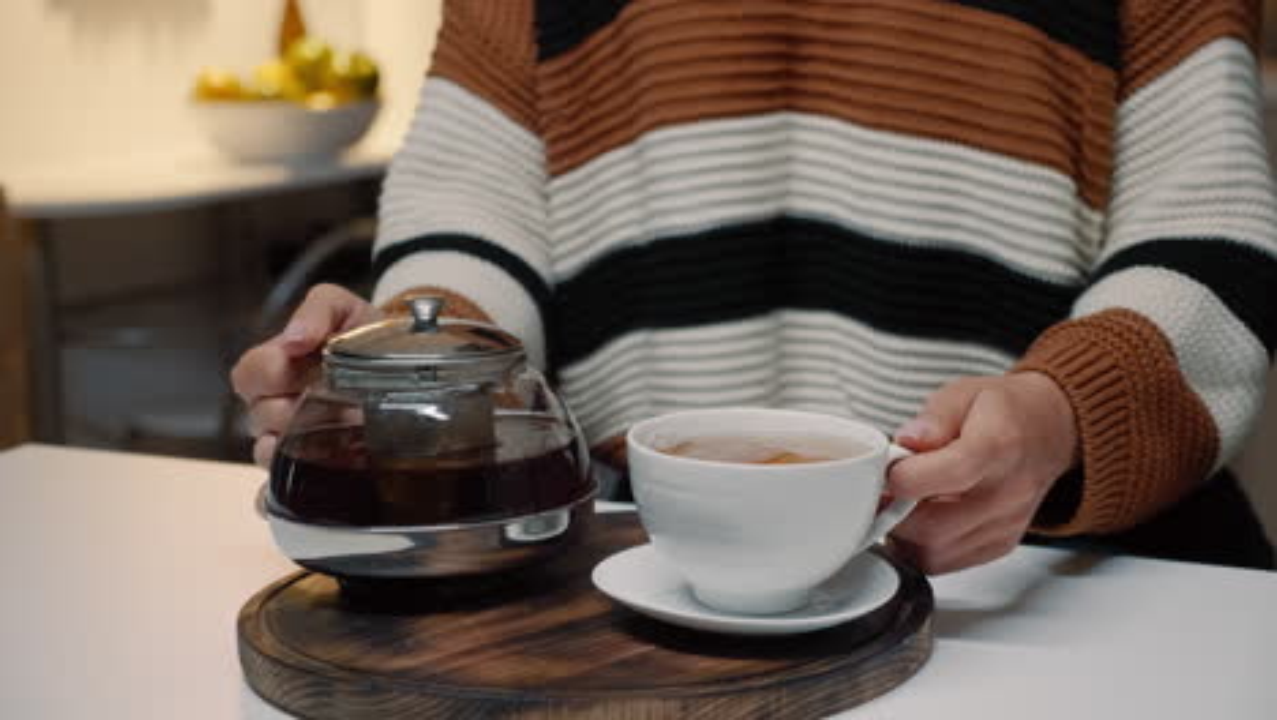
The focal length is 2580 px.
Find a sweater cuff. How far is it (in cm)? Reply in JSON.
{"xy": [1125, 421], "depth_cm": 140.4}
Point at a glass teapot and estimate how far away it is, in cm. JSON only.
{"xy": [427, 454], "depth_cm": 120.5}
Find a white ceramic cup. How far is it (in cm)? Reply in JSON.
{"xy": [759, 505], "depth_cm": 113.2}
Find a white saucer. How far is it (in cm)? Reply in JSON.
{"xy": [688, 612], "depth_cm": 116.2}
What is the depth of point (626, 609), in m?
1.213
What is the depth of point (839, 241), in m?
1.673
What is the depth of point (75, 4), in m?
3.751
